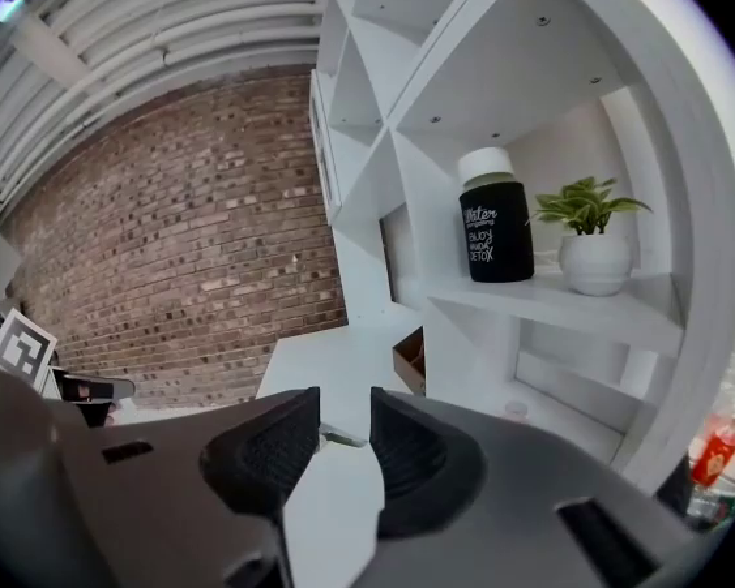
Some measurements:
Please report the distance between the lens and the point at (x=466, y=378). 12.4 inches.
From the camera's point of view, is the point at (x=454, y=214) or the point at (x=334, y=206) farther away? The point at (x=334, y=206).
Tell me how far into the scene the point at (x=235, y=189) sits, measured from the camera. 32.4 inches.
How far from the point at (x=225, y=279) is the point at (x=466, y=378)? 42.5 inches.
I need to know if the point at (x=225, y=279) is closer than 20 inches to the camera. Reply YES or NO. NO.
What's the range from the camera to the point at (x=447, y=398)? 12.1 inches.
